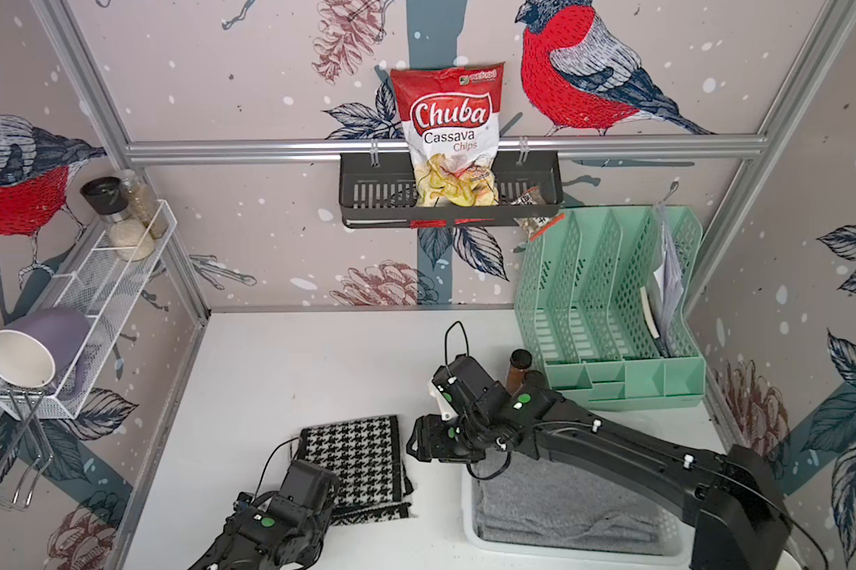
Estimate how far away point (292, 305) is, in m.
1.268
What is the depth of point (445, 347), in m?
0.650
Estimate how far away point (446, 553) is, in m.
0.863
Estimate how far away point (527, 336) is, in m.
1.153
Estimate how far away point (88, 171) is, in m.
0.878
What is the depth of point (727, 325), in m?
1.114
